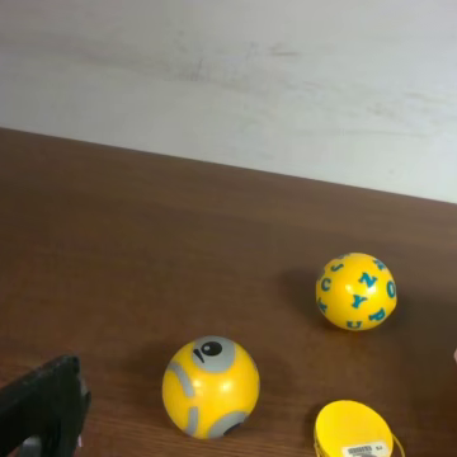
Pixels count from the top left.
how much further does the gripper need to advance to be level with the yellow ball at (212, 373)
Answer: approx. 9.8 cm
What's the sideways correction so the jaws line up with the yellow ball at (212, 373)?
Answer: 4.0 cm left
